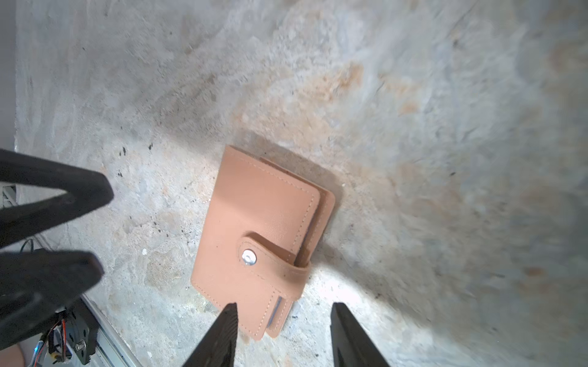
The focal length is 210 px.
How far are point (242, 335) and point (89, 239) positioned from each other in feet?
0.857

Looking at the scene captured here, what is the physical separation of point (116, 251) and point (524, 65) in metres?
0.356

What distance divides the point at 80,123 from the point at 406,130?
36.4 cm

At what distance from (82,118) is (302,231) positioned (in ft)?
1.054

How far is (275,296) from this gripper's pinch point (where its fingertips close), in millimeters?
35

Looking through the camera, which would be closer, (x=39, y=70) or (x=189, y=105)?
(x=189, y=105)

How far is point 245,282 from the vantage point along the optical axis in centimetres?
13.9

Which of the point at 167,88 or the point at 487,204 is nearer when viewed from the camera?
the point at 487,204

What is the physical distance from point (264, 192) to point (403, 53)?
3.86 inches

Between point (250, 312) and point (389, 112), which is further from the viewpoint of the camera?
point (250, 312)

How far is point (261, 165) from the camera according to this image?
4.96 inches

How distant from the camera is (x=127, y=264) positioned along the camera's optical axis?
9.40 inches

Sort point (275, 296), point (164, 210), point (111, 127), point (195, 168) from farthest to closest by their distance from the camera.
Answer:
point (111, 127) > point (164, 210) > point (195, 168) > point (275, 296)

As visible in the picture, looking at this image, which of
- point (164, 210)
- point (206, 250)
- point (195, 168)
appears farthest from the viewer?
point (164, 210)

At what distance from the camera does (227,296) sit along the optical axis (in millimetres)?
148

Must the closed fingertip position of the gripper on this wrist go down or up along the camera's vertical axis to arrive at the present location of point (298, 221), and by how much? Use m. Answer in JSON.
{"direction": "up", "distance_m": 0.038}

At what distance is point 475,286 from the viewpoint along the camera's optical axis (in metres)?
0.095

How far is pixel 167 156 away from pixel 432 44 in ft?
0.662

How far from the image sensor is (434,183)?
100 mm

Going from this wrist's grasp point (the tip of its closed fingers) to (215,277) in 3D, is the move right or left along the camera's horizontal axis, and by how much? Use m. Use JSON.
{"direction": "left", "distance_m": 0.049}

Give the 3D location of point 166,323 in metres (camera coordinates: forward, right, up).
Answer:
(0.212, -0.120, -0.120)

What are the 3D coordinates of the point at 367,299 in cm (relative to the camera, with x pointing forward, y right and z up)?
(11.8, 4.8, -5.4)

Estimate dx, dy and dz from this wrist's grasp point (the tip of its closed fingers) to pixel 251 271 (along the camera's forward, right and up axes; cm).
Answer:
(3.7, -1.9, 0.7)

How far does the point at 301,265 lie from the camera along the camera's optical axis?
4.84 inches

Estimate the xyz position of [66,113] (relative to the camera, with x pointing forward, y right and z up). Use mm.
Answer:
(281, -295, 109)

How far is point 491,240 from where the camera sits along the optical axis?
92 millimetres

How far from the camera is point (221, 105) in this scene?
0.156 m
